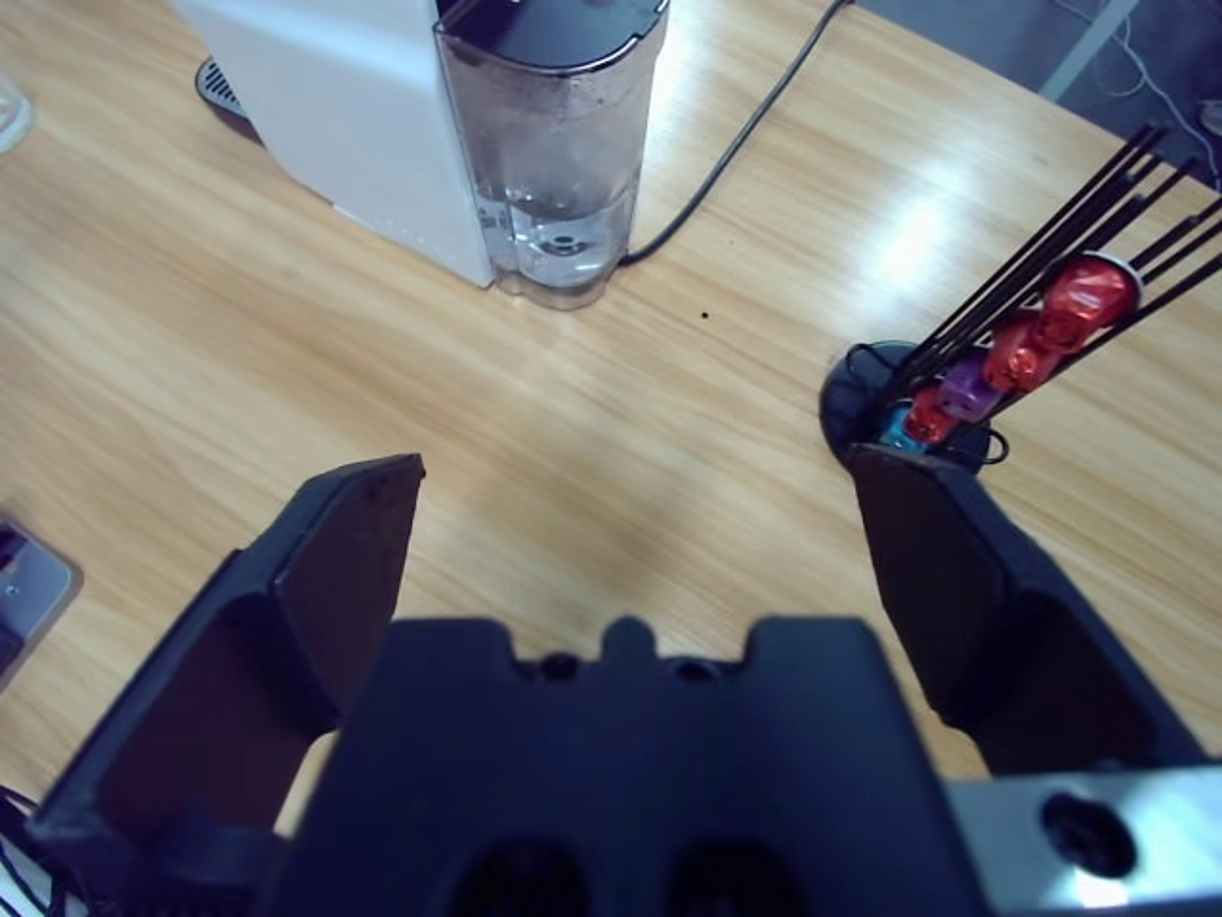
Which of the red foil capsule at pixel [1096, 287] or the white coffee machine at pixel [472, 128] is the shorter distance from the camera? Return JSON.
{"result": "red foil capsule"}

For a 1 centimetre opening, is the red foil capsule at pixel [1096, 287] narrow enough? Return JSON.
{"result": false}

